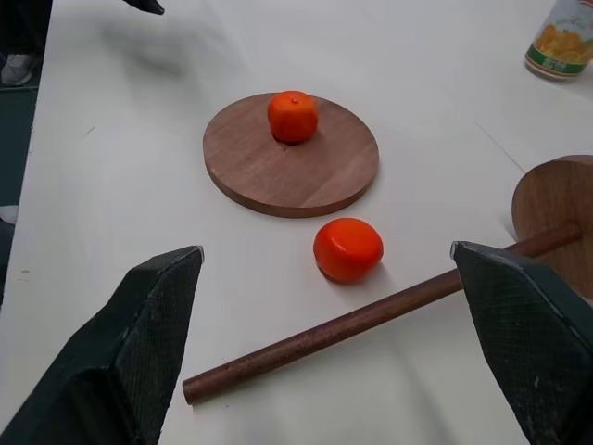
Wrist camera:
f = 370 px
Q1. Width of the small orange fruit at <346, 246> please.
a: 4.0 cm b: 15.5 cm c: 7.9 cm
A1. a

